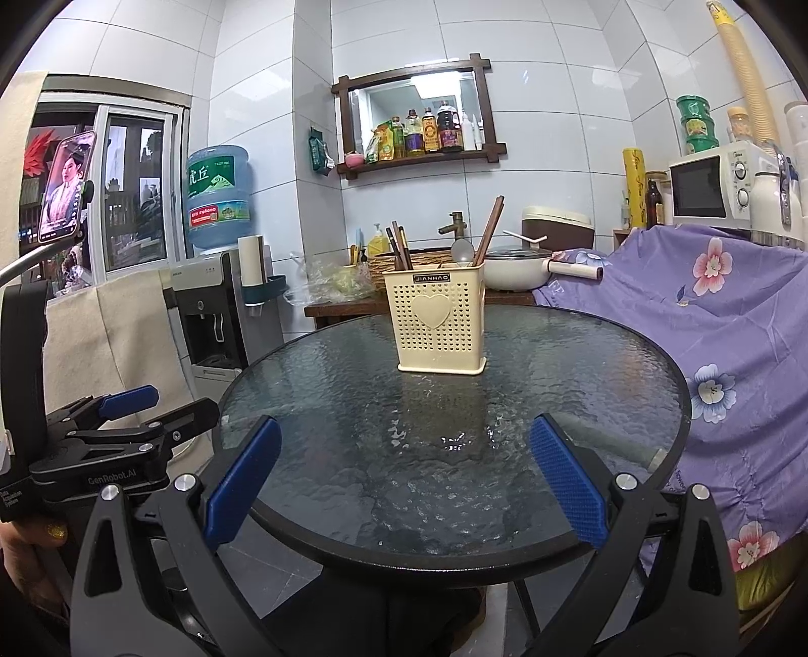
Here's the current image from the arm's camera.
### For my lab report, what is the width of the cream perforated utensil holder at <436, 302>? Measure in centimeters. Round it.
13 cm.

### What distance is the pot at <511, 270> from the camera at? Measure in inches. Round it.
36 in.

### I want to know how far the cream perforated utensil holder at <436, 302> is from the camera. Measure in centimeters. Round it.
43 cm.

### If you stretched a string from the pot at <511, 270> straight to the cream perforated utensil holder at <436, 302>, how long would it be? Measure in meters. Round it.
0.58 m.

